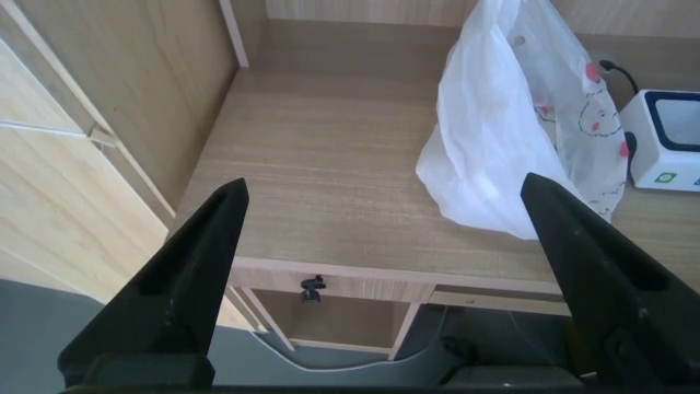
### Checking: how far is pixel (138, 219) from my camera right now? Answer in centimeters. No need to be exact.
47

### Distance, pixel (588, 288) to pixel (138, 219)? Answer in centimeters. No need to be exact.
51

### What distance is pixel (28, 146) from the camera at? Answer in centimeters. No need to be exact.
37

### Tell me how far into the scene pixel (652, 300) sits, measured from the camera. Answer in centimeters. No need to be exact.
8

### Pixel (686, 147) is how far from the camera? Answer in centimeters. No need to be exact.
39

